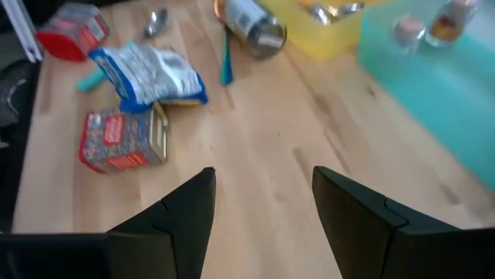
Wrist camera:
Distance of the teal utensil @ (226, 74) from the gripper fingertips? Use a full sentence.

The gap between the jaw tips and the teal utensil @ (226, 74) is about 11 in.

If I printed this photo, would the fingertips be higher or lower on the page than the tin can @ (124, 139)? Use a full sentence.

In the photo, the fingertips appear lower than the tin can @ (124, 139).

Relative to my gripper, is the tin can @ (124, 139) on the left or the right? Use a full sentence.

To bring the tool in line with the tin can @ (124, 139), nudge it left.

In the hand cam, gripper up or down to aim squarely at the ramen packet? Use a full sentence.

For the fingers to point right at the ramen packet, the wrist-cam view says move up.

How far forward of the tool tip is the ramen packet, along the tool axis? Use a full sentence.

The remaining forward travel before the fingers are even with the ramen packet is 8 in.

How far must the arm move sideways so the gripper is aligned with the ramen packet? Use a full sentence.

Laterally, the ramen packet lies away from the gripper tips by 5 in left.

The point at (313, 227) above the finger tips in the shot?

No.

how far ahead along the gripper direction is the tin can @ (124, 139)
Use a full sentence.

Only counting the approach direction, the tin can @ (124, 139) is forward of the fingertip plane by 6 in.

